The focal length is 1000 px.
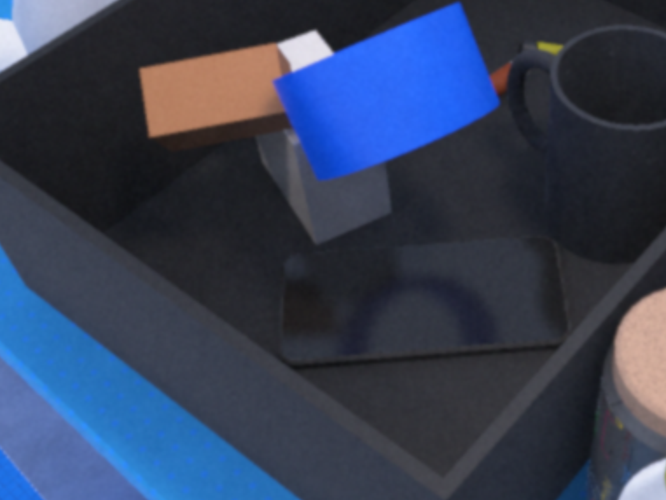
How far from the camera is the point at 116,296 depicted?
1.482 ft

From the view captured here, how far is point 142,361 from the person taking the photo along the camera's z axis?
50.0 cm

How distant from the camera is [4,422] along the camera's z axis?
1.154 m

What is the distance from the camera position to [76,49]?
0.515m

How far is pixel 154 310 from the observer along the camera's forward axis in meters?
0.423

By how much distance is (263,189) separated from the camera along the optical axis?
595 millimetres

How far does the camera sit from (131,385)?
52.2 cm

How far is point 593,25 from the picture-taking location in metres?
0.656
